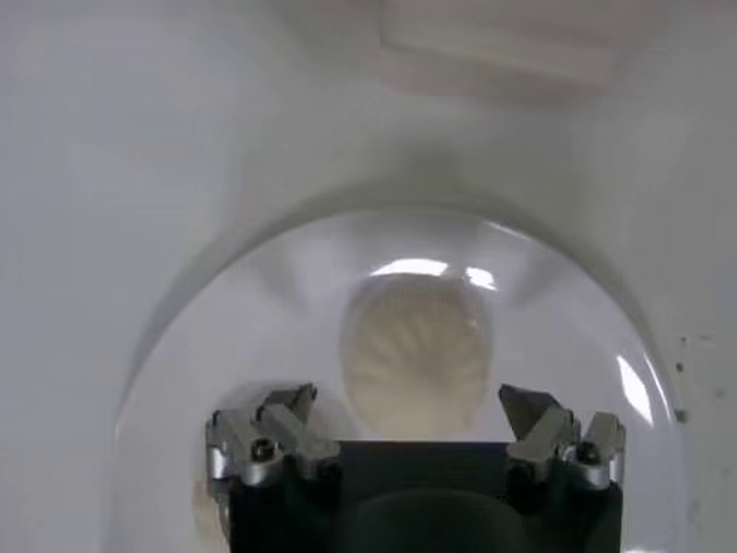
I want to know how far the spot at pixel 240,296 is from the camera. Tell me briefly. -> Somewhere near 10.0 inches.
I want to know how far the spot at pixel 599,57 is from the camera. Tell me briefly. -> Somewhere near 11.1 inches.
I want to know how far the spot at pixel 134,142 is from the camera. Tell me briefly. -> Somewhere near 10.4 inches.
